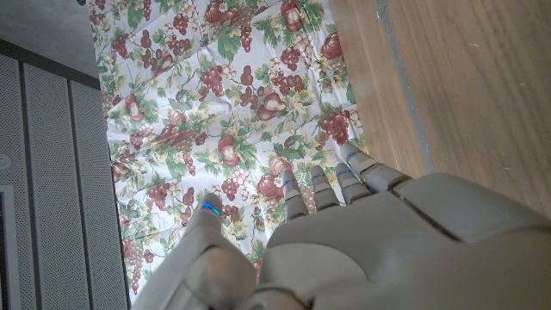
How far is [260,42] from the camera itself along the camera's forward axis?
1.899 feet

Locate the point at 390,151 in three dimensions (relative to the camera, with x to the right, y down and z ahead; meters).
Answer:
(0.201, -0.022, 0.335)

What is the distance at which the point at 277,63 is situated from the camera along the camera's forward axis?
57.6 cm

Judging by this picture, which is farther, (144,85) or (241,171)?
(144,85)

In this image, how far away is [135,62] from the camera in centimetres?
70.2

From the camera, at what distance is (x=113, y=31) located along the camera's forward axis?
0.718 meters

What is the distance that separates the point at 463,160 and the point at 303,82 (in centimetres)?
45.6

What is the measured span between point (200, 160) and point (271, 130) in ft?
0.789

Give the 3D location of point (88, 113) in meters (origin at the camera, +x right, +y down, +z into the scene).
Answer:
(-1.158, -0.291, 1.171)

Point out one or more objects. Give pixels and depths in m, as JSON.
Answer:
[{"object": "fruit-patterned cloth", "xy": [225, 103], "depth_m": 0.629}]

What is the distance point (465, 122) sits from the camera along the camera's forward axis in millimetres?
158

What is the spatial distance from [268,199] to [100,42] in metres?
0.861

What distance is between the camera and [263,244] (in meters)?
0.549

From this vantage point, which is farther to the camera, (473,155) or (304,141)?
(304,141)

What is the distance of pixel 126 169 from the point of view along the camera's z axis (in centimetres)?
68.1

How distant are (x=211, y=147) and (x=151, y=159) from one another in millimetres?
237

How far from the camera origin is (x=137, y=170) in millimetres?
674
